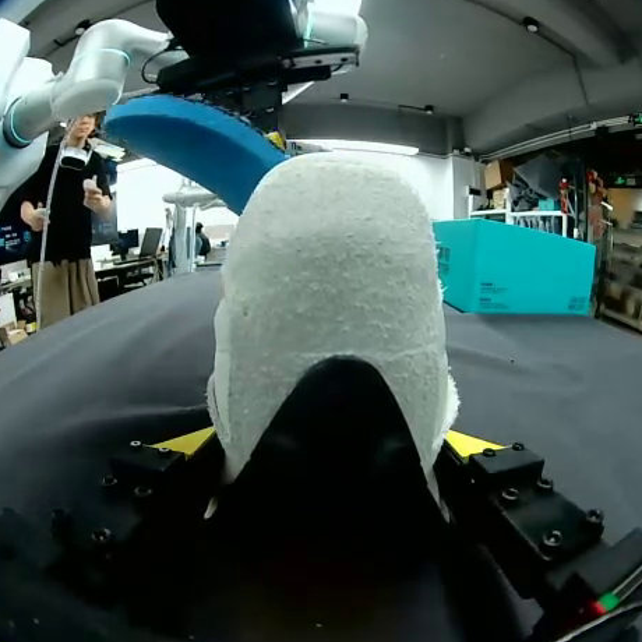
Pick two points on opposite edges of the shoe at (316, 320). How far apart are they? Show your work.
True size ~ 6.4 cm
Endpoints: (215, 315), (445, 327)
Size in the image = sqrt((445 - 215)**2 + (327 - 315)**2) = 230 px
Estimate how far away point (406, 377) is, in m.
0.072
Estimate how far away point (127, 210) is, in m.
4.115
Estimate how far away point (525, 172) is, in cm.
260.5
